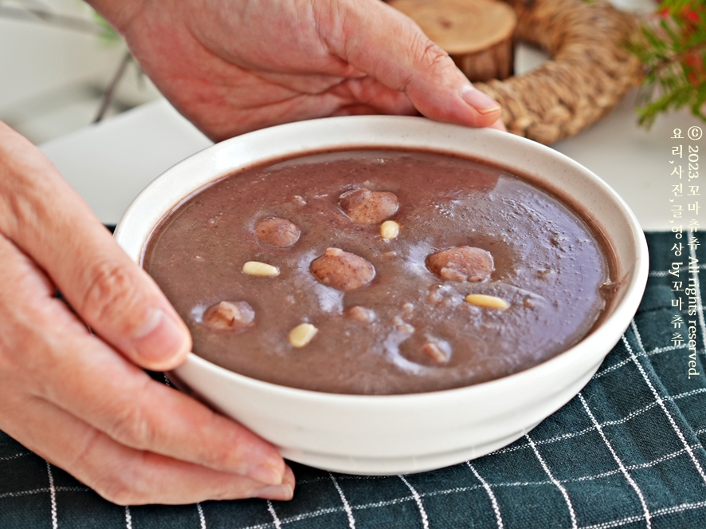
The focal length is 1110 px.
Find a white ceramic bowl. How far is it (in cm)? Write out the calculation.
Pixel: (402, 416)
Endpoints: (123, 248), (625, 328)
Size in the image = sqrt((625 - 123)^2 + (328 - 248)^2) = 508 px
Actual size ≈ 16.8 cm
Distance = focal length * actual size / size in the image = 1110 * 16.8 / 508 = 36.7 cm
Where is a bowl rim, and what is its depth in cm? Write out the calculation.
Pixel: (488, 387)
Endpoints: (138, 195), (636, 303)
Size in the image = sqrt((636 - 138)^2 + (303 - 195)^2) = 510 px
Actual size ≈ 17.2 cm
Distance = focal length * actual size / size in the image = 1110 * 17.2 / 510 = 37.4 cm
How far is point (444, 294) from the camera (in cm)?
39.6
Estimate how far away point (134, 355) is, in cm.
36.6
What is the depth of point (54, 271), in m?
0.382
